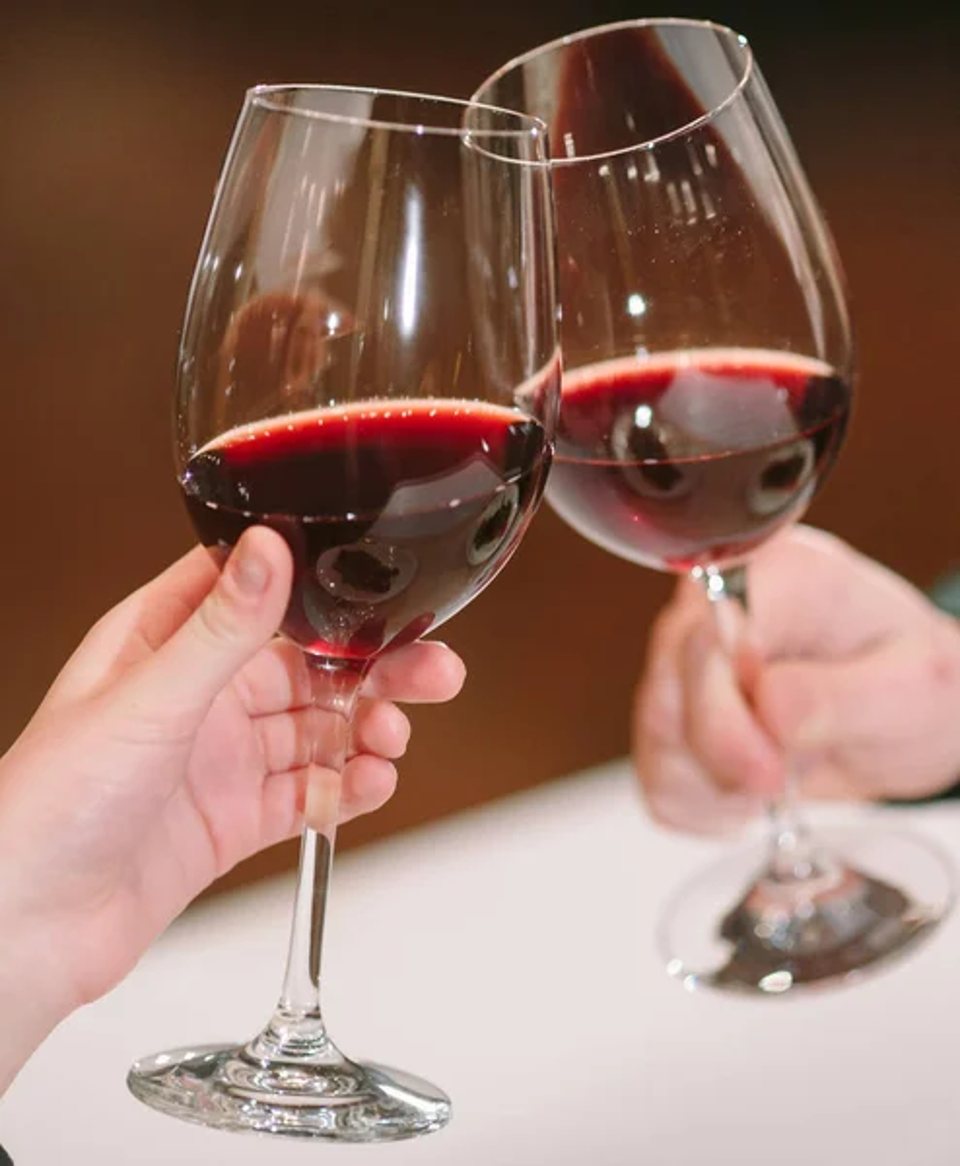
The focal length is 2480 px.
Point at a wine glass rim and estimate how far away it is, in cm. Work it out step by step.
Pixel: (395, 125)
Opposite edges: (247, 94), (543, 129)
Span in pixels = sqrt((543 - 247)^2 + (129 - 94)^2) = 298 px
Real span ≈ 6.4 cm
Distance from the camera = focal length * real span / span in pixels = 2480 * 6.4 / 298 = 53.3 cm
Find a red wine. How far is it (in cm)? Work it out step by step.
Pixel: (376, 508)
Opposite edges: (193, 519), (539, 496)
Span in pixels = sqrt((539 - 193)^2 + (519 - 496)^2) = 347 px
Real span ≈ 7.4 cm
Distance from the camera = focal length * real span / span in pixels = 2480 * 7.4 / 347 = 52.9 cm
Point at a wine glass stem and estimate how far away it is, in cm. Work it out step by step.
Pixel: (313, 867)
Opposite edges: (294, 1058), (337, 661)
Span in pixels = sqrt((337 - 294)^2 + (1058 - 661)^2) = 399 px
Real span ≈ 9.0 cm
Distance from the camera = focal length * real span / span in pixels = 2480 * 9.0 / 399 = 55.9 cm
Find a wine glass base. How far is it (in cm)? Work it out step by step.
Pixel: (290, 1097)
Opposite edges: (127, 1081), (449, 1112)
Span in pixels = sqrt((449 - 127)^2 + (1112 - 1081)^2) = 323 px
Real span ≈ 7.1 cm
Distance from the camera = focal length * real span / span in pixels = 2480 * 7.1 / 323 = 54.5 cm
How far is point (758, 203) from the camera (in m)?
0.632
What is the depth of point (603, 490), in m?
0.647
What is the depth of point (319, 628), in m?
0.546
